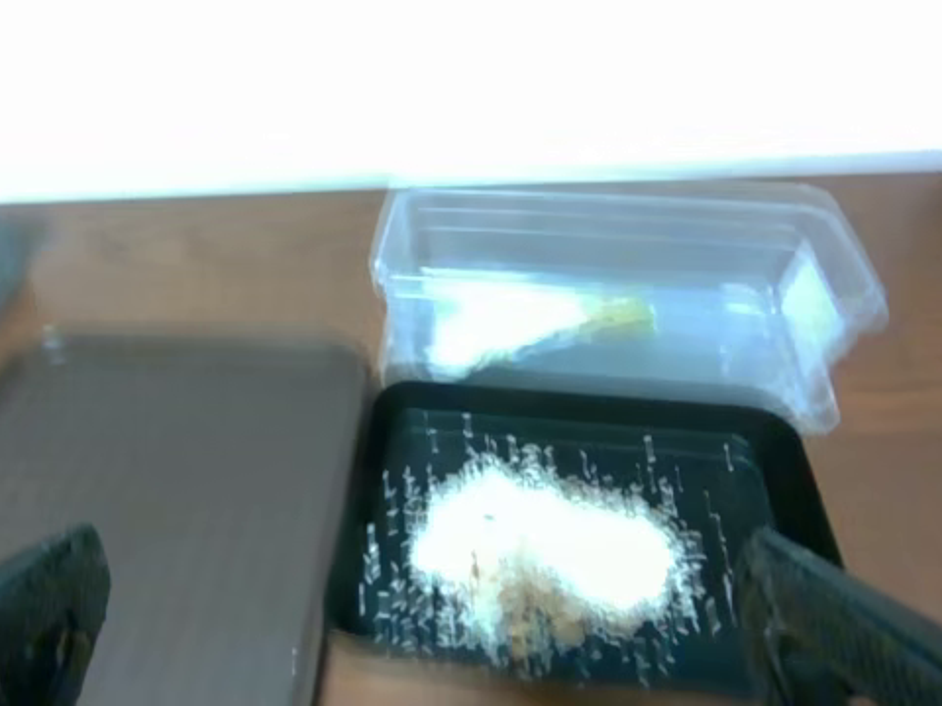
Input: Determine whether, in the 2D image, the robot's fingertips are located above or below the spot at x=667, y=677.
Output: above
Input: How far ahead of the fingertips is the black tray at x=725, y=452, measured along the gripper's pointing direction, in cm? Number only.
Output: 28.5
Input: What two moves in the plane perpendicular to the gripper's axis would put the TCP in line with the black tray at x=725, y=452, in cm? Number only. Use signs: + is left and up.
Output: [-20.6, -16.6]
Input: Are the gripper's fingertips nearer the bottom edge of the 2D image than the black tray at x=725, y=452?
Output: yes
